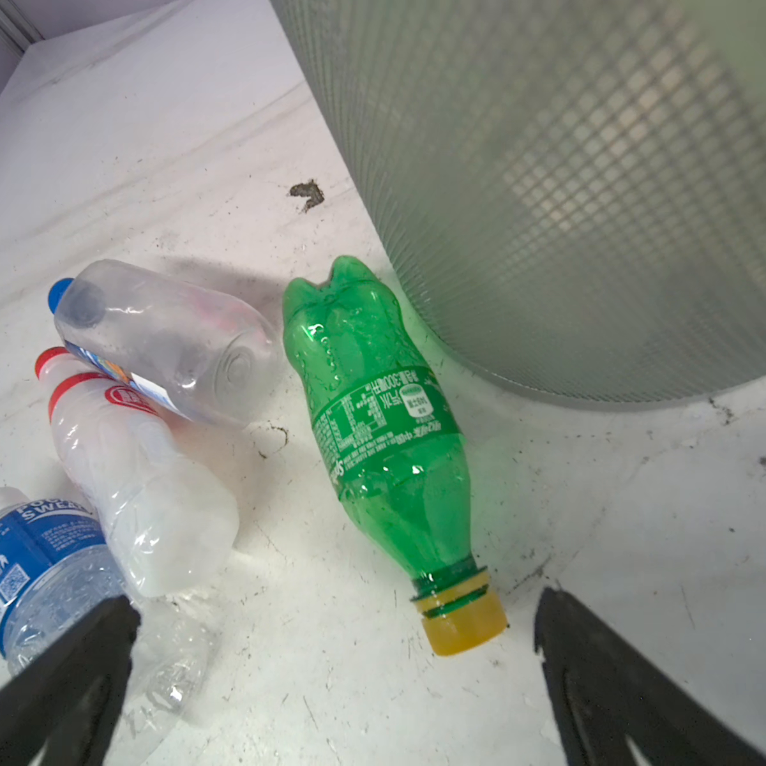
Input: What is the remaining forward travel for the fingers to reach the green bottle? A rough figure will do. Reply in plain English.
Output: The remaining forward travel before the fingers are even with the green bottle is 8 centimetres.
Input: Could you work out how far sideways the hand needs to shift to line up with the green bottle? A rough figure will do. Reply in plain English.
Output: Compared with the fingertips, the green bottle sits off to the side by 2 centimetres right.
